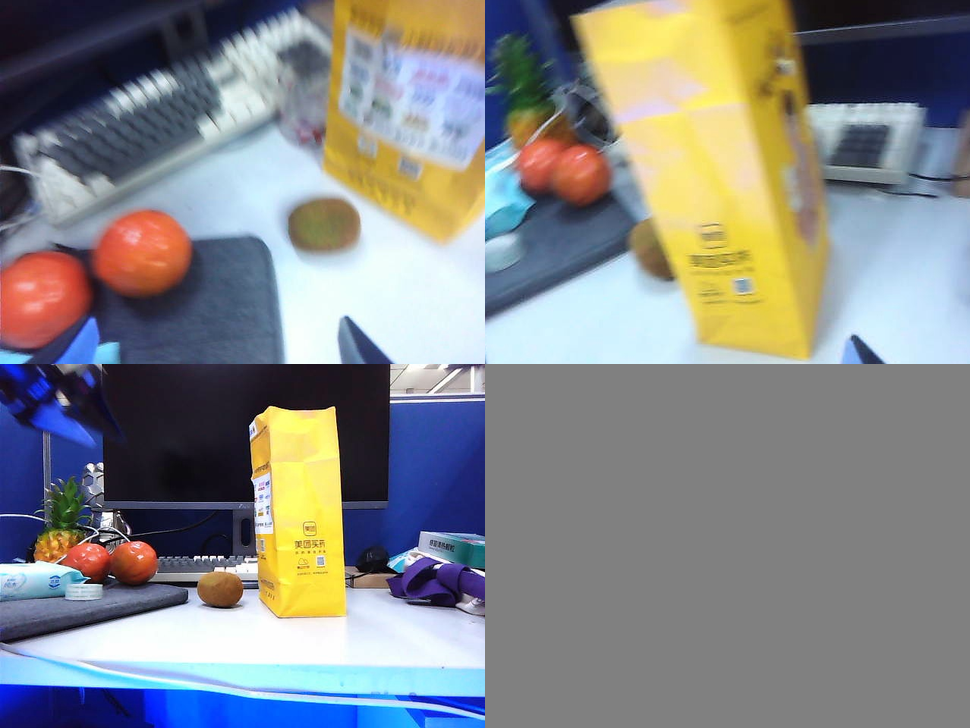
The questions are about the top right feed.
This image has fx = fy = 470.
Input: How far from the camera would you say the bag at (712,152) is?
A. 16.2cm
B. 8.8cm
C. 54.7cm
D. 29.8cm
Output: D
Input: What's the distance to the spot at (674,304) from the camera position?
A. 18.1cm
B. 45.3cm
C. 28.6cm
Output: B
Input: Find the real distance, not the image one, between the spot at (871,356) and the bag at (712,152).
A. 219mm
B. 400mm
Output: A
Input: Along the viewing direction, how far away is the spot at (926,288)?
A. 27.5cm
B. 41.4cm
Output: B
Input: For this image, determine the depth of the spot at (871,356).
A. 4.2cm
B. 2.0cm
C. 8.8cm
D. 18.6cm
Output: C
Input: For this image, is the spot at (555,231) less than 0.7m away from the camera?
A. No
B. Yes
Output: B
